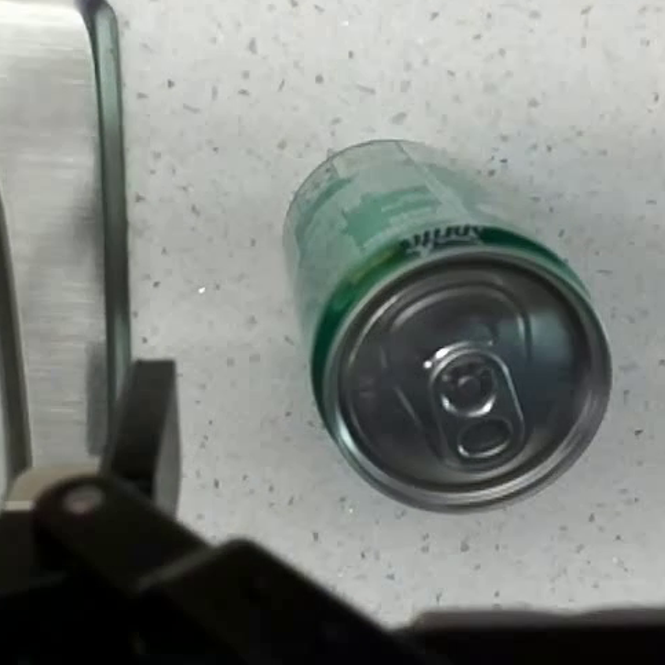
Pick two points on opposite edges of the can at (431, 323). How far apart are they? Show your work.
Real size ≈ 5.2 cm
Endpoints: (310, 348), (586, 293)
Size in the image = √((586 - 310)² + (348 - 293)²) = 281 px
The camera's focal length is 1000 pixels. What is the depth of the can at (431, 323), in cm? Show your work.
Distance from the camera = focal length · real size / size in the image = 1000 · 5.2 / 281 = 18.5 cm
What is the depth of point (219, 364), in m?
0.296
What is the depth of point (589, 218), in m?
0.286
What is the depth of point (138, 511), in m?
0.110
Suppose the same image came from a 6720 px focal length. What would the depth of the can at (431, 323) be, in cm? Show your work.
Distance from the camera = focal length · real size / size in the image = 6720 · 5.2 / 281 = 124.4 cm
